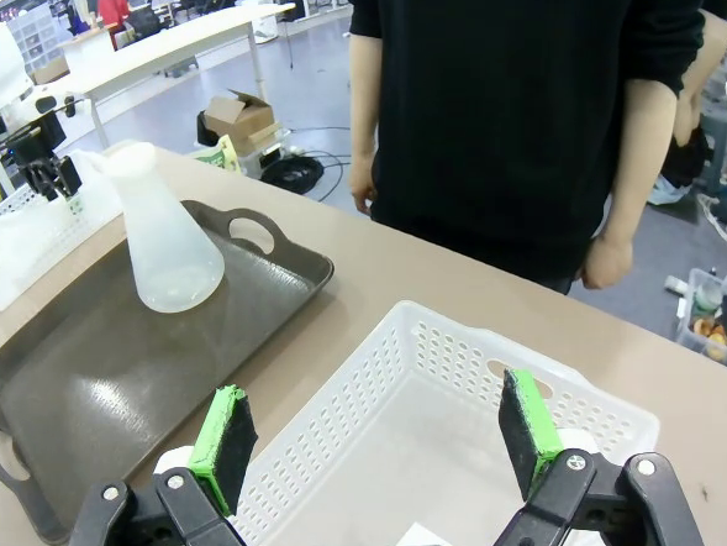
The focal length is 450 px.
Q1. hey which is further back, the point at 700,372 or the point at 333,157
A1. point at 333,157

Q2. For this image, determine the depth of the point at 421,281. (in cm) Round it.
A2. 46

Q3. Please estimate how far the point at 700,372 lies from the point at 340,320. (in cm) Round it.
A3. 36

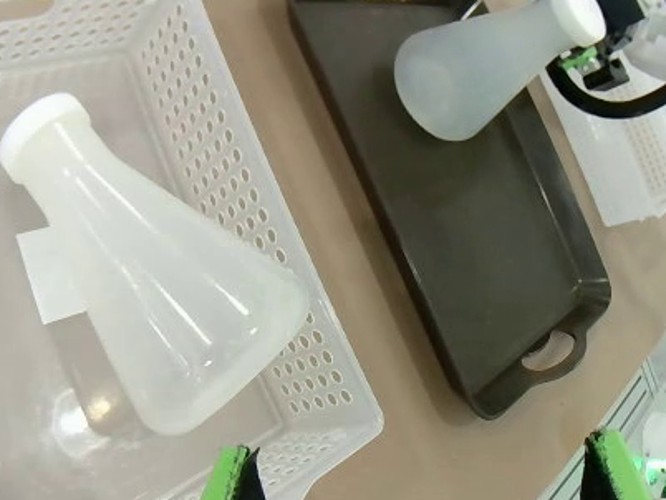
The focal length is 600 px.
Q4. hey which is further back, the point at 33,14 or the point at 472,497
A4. point at 472,497

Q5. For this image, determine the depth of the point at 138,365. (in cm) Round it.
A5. 26

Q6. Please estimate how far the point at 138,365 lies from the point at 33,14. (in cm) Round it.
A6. 21

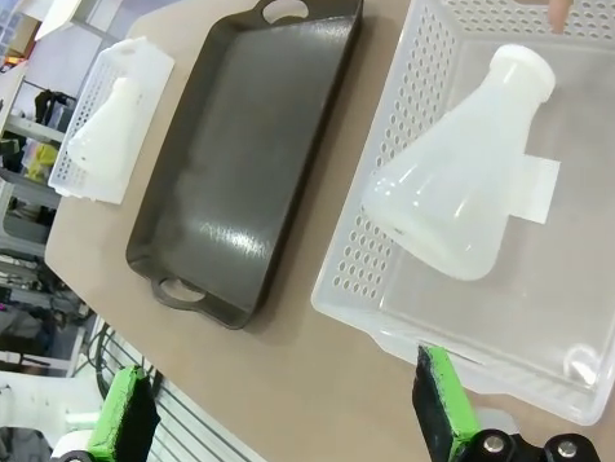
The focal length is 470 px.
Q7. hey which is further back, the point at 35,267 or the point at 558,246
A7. point at 35,267

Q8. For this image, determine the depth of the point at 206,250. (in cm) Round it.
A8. 55

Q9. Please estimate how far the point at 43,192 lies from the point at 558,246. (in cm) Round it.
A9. 252

